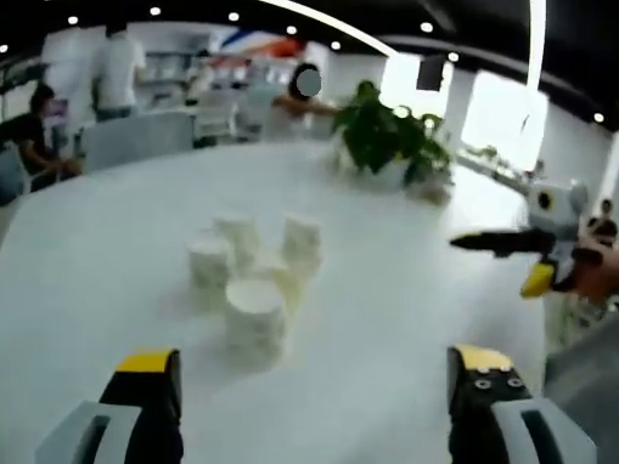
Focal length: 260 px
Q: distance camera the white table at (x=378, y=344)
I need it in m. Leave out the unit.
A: 0.283
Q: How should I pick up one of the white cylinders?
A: Grip it gently around its sides and lift straight up so you don't knock the others.
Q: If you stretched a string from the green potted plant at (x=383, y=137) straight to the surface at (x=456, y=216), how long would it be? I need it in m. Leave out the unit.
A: 0.330
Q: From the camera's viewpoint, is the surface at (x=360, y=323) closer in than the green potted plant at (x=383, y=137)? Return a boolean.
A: true
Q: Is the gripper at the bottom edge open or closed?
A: The gripper is open, with its two fingers spread wide apart.
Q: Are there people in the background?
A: Yes, a few people.
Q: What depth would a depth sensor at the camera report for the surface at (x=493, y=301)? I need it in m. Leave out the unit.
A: 0.374
